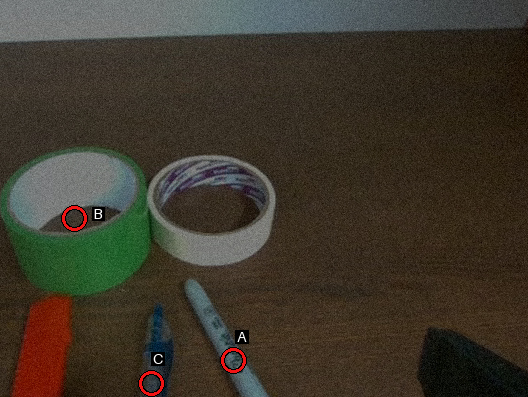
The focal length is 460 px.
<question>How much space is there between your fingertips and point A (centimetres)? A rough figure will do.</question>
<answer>16</answer>
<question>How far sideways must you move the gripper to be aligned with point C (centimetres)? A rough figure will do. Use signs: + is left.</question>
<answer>3</answer>
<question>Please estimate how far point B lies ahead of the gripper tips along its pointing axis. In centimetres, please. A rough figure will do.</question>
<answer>22</answer>
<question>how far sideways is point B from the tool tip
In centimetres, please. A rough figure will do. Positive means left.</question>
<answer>10</answer>
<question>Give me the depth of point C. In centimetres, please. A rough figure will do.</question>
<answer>23</answer>
